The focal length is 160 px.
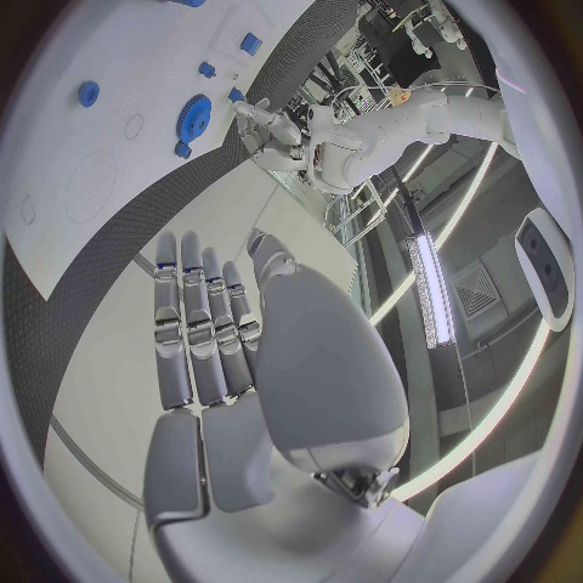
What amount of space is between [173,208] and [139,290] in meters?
0.681

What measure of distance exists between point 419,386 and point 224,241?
8.591 ft

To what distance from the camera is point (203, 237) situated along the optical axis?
103.6cm

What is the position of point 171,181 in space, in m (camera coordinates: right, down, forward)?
(-0.210, -0.161, 0.232)

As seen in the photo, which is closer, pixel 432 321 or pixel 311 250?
pixel 432 321

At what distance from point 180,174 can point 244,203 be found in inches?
41.81

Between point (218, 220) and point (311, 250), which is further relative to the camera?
point (311, 250)

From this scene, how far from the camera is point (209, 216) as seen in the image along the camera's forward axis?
106.5cm

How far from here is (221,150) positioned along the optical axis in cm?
33.9

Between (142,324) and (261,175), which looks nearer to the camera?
(142,324)

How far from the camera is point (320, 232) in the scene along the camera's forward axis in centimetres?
140.3

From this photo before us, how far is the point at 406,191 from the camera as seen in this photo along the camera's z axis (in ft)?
1.885

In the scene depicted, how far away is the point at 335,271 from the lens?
1.456 meters

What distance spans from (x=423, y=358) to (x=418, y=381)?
0.256m

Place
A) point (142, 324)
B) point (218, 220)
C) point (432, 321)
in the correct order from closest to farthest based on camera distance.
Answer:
point (432, 321) → point (142, 324) → point (218, 220)

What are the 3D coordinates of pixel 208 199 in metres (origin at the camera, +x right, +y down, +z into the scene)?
(-0.570, -0.536, 1.050)

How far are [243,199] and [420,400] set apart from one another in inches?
107.36

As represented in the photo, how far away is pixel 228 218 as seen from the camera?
1.159 metres

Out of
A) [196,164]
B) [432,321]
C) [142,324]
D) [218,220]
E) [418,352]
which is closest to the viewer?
[196,164]

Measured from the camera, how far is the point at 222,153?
0.362 meters

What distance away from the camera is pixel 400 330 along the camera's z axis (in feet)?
6.878

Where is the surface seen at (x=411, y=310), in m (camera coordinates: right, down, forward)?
(1.838, 0.224, 2.007)

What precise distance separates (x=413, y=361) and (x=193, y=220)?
109.51 inches
